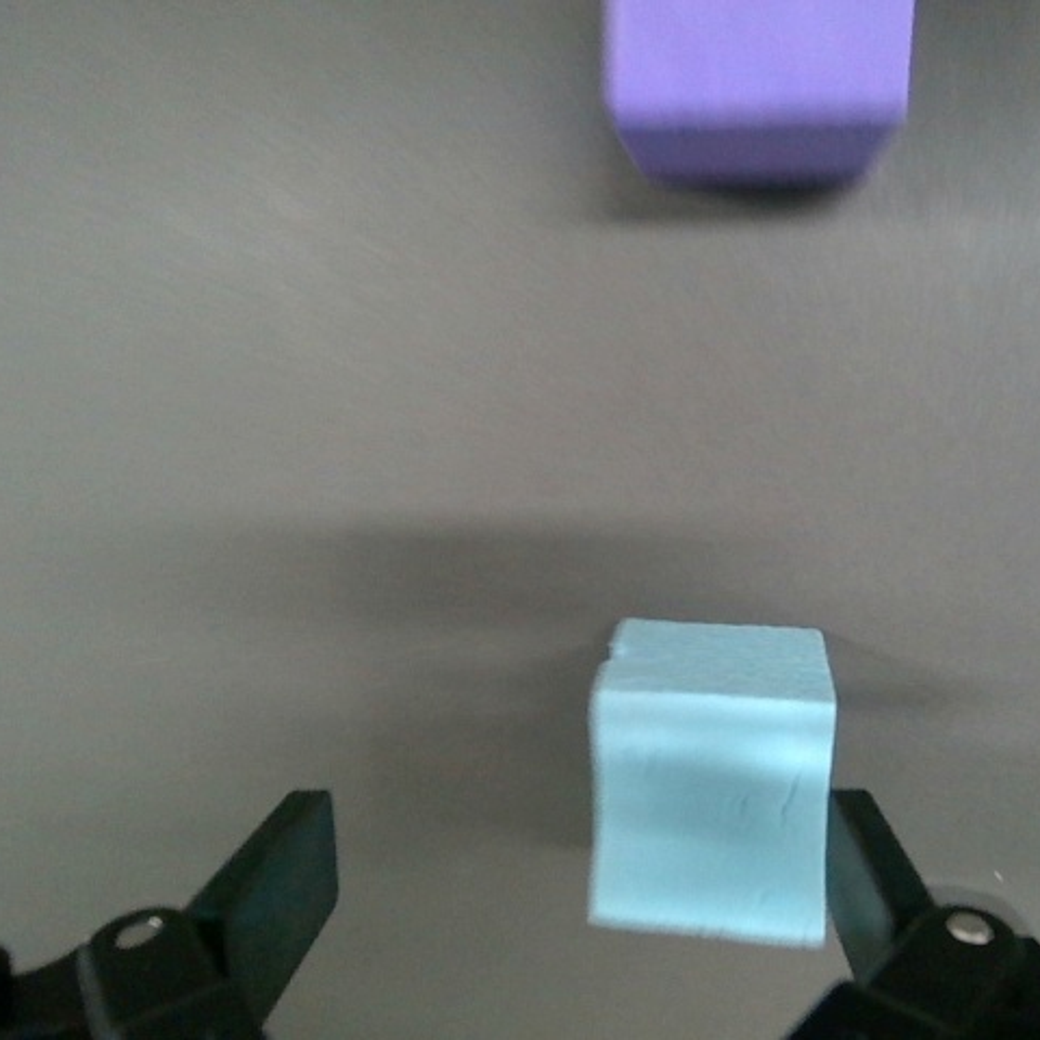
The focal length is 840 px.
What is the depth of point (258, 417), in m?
0.263
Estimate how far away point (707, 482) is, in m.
0.246
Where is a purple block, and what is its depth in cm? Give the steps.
Pixel: (726, 92)
Endpoints: (605, 93), (906, 93)
Apparent size = 906 − 605 = 301 px
Actual size ≈ 6.3 cm
Distance from the camera = focal length × actual size / apparent size = 840 × 6.3 / 301 = 17.6 cm
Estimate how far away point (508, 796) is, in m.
0.274
